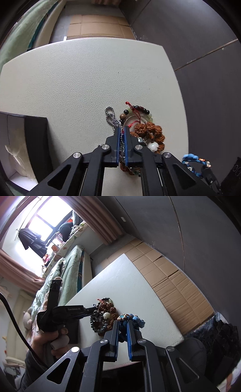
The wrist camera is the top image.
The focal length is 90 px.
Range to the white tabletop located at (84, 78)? Estimated at 129 millimetres.
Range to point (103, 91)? Estimated at 137 millimetres.
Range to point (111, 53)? Estimated at 152 millimetres.
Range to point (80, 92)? Estimated at 124 millimetres.
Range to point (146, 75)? Estimated at 171 millimetres.
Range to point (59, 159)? Estimated at 97 millimetres.
